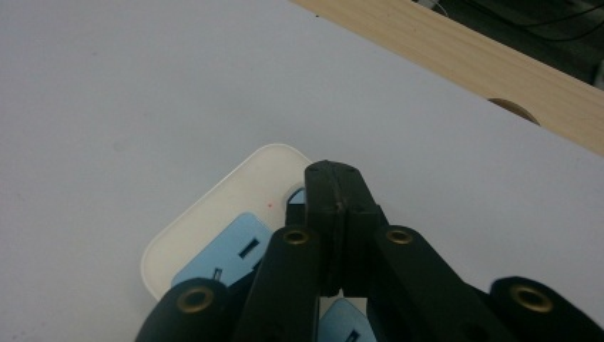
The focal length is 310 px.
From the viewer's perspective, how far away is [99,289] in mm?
115

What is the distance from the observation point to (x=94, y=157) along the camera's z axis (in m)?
0.140

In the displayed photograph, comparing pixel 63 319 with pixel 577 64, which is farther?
pixel 577 64

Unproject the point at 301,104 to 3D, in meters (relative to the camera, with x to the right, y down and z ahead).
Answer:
(0.000, -0.036, 0.167)

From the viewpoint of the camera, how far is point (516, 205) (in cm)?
15.3

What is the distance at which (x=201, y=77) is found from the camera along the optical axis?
0.554 ft

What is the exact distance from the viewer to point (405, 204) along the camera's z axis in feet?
0.480

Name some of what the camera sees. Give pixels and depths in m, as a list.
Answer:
- white power strip (228,193): 0.106 m

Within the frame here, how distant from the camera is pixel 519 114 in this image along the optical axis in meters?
0.200

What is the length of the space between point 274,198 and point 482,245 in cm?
10.1

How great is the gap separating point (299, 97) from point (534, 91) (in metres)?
0.167

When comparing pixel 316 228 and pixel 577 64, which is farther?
pixel 577 64

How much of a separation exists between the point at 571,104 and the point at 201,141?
0.240 metres

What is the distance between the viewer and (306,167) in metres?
0.107

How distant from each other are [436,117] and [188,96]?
0.135m

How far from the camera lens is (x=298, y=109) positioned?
16.6cm

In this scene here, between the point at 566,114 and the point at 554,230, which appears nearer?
the point at 554,230

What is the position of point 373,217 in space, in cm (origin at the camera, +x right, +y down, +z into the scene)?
(1.7, 1.1, 7.5)
